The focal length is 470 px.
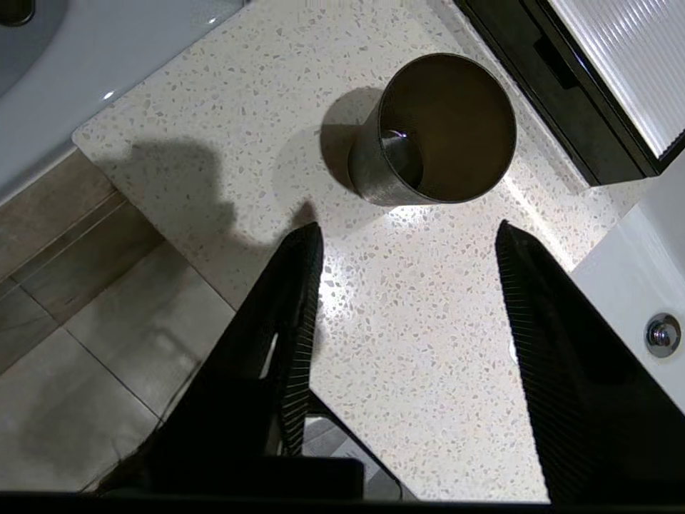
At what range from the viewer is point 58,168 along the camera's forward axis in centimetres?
53.6

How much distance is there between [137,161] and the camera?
12.40 inches

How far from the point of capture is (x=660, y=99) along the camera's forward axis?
1.047 ft

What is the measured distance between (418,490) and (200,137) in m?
0.304

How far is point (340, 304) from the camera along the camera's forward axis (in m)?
0.341

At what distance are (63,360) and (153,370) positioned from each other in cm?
17.7

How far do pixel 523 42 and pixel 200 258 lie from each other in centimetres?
27.4

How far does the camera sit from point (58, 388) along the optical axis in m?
1.003

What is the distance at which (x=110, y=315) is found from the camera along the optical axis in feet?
3.494

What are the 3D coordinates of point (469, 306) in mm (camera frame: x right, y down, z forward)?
(99, 39, 361)

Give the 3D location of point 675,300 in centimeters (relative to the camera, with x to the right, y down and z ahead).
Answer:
(43.0, 5.7, 57.3)

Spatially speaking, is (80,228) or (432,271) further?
(80,228)

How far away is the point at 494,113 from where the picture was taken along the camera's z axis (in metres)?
0.256

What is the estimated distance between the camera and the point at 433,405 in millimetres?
356

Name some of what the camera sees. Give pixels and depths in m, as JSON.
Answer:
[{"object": "dark grey cup", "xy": [433, 128], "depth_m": 0.314}, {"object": "counter", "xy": [416, 372], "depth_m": 0.353}]

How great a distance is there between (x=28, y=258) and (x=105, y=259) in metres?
0.309

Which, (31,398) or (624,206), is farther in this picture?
(31,398)

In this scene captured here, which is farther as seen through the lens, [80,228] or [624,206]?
[80,228]
